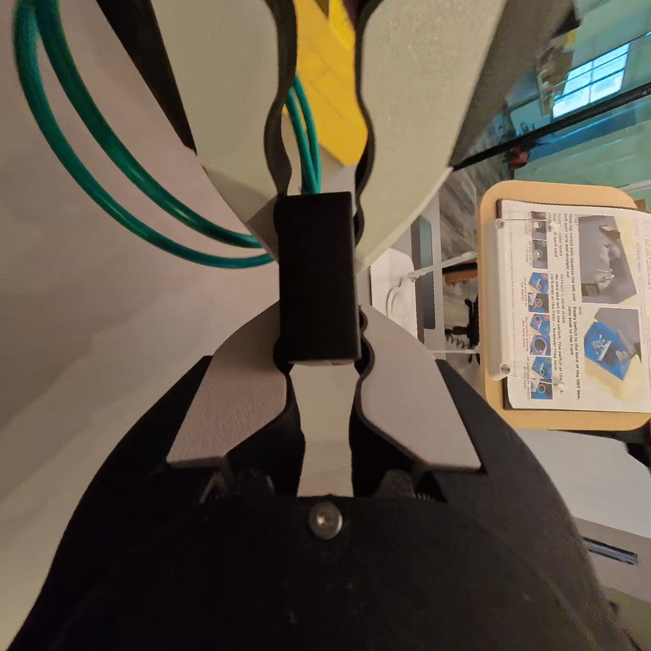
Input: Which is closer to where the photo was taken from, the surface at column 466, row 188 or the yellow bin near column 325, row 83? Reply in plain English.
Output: The nearer one is the yellow bin near column 325, row 83.
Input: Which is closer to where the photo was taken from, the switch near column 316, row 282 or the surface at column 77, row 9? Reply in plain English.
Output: The nearer one is the switch near column 316, row 282.
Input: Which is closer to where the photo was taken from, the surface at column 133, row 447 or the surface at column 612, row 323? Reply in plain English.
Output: The nearer one is the surface at column 133, row 447.
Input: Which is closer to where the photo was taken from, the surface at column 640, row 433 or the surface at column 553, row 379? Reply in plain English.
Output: The nearer one is the surface at column 553, row 379.
